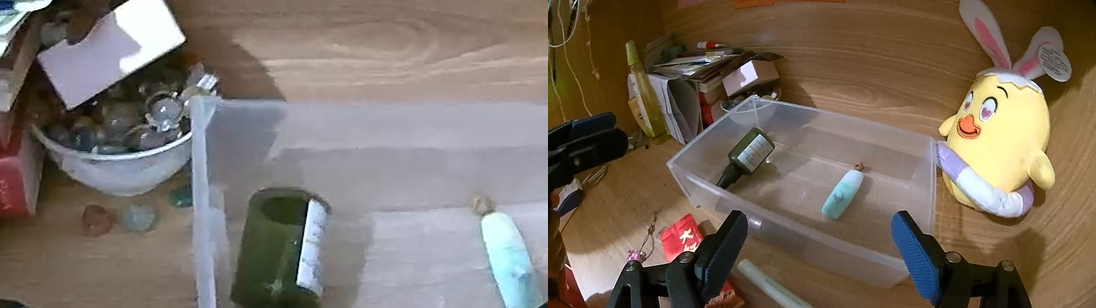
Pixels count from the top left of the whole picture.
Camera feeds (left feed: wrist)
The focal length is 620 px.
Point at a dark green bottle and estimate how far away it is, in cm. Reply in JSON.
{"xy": [280, 261], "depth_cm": 26.6}
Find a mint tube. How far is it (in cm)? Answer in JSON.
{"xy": [509, 266], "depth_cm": 31.4}
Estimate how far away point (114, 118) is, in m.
0.312
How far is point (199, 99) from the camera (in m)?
0.306
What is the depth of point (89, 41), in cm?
30.3
